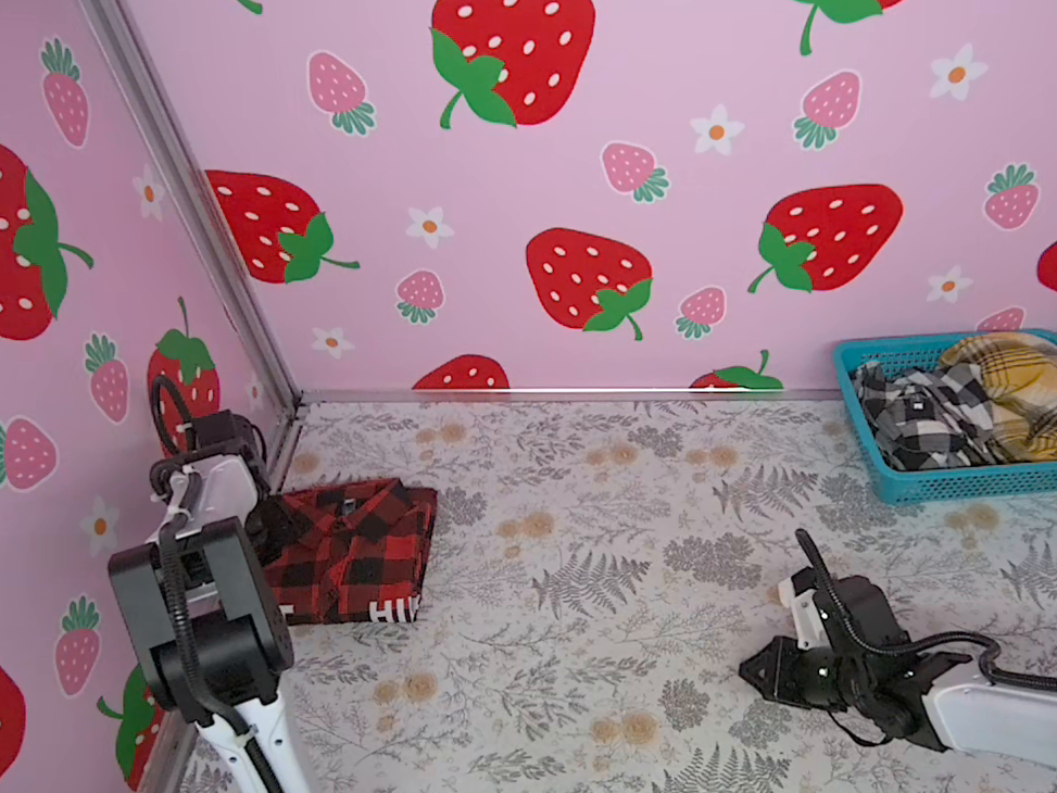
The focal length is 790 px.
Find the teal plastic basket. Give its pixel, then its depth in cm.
(960, 414), 109.0 cm
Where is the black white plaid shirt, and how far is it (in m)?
(920, 419), 1.064 m
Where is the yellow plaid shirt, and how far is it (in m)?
(1037, 403), 1.086 m
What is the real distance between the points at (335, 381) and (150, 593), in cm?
71.4
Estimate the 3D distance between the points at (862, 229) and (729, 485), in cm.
38.8
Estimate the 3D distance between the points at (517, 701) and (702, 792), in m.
0.233
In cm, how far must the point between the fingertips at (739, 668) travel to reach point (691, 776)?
12.9
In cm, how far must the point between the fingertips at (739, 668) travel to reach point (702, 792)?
14.0
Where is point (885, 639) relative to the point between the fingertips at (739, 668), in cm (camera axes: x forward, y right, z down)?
-18.5, 10.8, -7.3
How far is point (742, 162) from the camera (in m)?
0.983
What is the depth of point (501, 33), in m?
0.871
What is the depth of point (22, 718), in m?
0.728
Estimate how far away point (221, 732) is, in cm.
59.3
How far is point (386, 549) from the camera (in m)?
1.011
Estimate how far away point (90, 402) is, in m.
0.822
